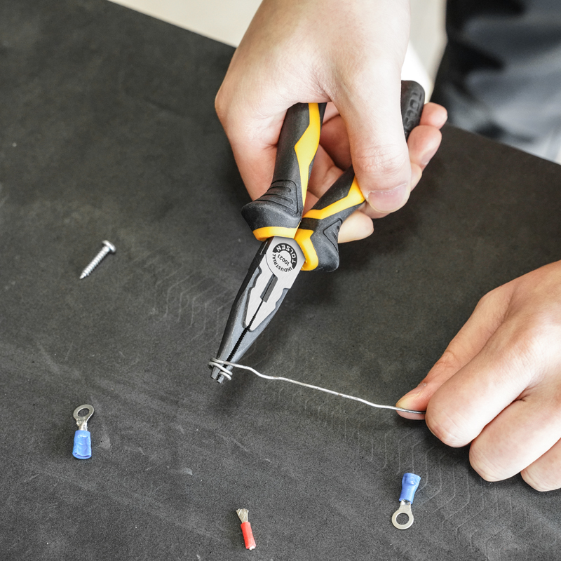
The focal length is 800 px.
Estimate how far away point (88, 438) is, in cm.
34.7
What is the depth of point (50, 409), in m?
0.36
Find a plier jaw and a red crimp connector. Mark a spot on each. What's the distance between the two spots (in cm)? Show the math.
Plier jaw: pixel (259, 297), depth ≈ 35.5 cm
Red crimp connector: pixel (246, 529), depth ≈ 33.4 cm
Gap in the image plane ≈ 9.7 cm
Depth gap = 35.5 - 33.4 = 2.1 cm
Distance = √(gap in the image plane² + depth gap²) = √(9.7² + 2.1²) = 9.9 cm
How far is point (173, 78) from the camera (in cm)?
46.9
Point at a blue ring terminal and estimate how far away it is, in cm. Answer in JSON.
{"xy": [83, 433], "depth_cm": 34.8}
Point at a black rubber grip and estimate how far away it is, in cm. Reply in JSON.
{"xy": [331, 222], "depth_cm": 37.0}
